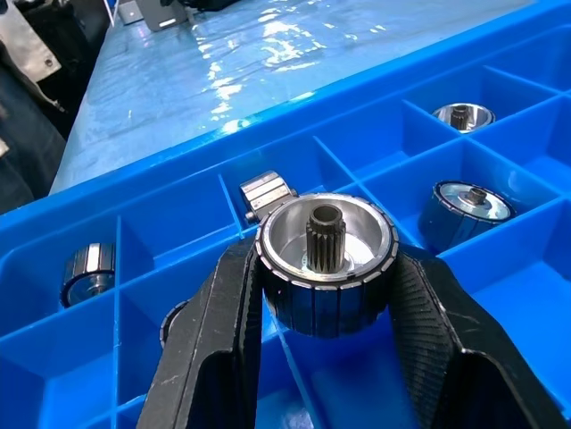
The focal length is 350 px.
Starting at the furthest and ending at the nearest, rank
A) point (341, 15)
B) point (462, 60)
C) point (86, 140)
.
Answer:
point (341, 15)
point (86, 140)
point (462, 60)

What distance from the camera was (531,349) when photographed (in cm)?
12.3

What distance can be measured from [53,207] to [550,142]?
9.25 inches

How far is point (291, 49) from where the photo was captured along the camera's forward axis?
407 mm

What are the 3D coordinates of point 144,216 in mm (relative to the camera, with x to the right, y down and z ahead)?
(-65, 0, 167)

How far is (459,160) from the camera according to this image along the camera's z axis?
0.518 ft

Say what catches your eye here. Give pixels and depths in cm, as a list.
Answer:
- metal roller [325,254]: 8.1 cm

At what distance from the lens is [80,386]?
14.3 centimetres

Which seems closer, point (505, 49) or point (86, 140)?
point (505, 49)

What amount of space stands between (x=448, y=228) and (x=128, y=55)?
609 millimetres

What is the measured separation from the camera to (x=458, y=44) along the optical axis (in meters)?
0.178

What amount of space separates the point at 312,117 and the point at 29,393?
0.168m

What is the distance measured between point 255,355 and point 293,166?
0.122m

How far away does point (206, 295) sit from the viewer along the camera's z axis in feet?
0.231

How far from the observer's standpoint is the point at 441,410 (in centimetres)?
6.4

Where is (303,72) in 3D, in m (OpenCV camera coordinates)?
(0.022, -0.144, 0.349)

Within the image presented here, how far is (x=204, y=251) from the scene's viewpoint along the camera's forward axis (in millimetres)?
139

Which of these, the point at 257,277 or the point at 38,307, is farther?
the point at 38,307
